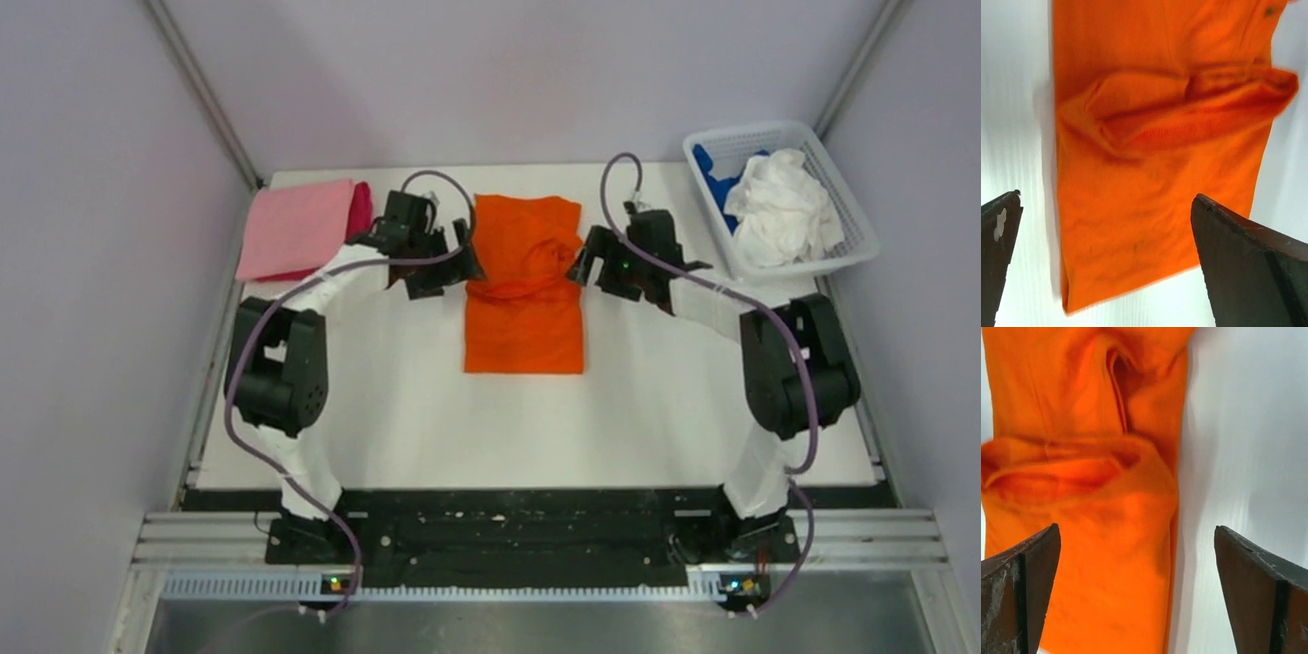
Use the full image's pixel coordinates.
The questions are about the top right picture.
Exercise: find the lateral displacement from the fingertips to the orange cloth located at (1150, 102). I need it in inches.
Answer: 1.4 inches to the right.
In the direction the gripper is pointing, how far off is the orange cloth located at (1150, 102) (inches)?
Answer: About 3.8 inches.
